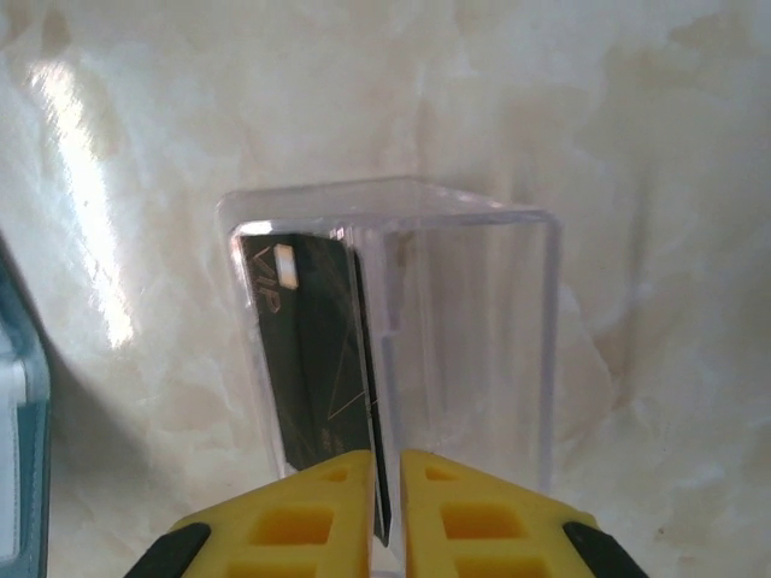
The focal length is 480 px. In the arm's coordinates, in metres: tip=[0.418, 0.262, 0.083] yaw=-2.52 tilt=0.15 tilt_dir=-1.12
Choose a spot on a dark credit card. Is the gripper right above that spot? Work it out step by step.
Dark credit card: pixel (307, 349)
Spot straight below the gripper: (385, 413)
Offset right in the picture ≈ -0.020 m
Offset up in the picture ≈ 0.011 m
Picture right, in the arm's axes = (cos(yaw), sin(yaw)) = (cos(-2.52), sin(-2.52)) = (-0.813, -0.582)
Picture up, in the arm's axes = (-sin(yaw), cos(yaw)) = (0.582, -0.813)
Move = offset right × picture right + offset up × picture up = -0.020 × (-0.813, -0.582) + 0.011 × (0.582, -0.813) = (0.023, 0.003) m
Target = tip + move = (0.418, 0.262) + (0.023, 0.003) = (0.441, 0.265) m
Distance to move = √(0.023² + 0.003²) = 0.023 m
Lined up (within 0.02 m)? 0.023 ≥ 0.02, so no
